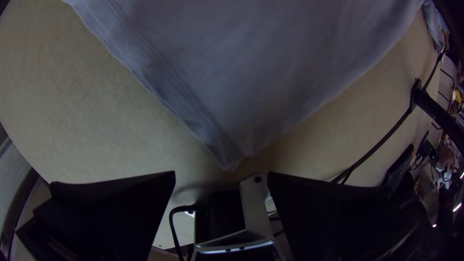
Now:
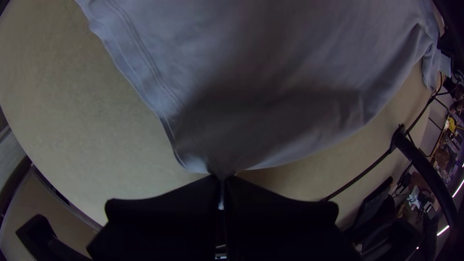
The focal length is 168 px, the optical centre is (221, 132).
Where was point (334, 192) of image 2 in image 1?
[357, 161]
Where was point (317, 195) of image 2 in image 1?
[340, 166]
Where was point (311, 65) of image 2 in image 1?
out of view
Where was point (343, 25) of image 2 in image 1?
out of view
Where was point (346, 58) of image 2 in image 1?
out of view
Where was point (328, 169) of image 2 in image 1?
[351, 129]
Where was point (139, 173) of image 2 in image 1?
[124, 152]
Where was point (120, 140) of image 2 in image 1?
[97, 112]
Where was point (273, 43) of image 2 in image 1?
out of view
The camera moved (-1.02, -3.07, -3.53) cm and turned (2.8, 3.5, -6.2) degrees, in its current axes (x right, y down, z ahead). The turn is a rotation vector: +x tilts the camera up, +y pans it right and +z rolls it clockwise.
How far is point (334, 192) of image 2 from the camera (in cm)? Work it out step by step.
Same point in image 1: (357, 161)
Lens distortion: too large to triangulate
Estimated depth ≈ 21.7 cm
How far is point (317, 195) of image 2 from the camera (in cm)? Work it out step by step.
Same point in image 1: (340, 166)
Lens distortion: too large to triangulate
Estimated depth ≈ 21.3 cm
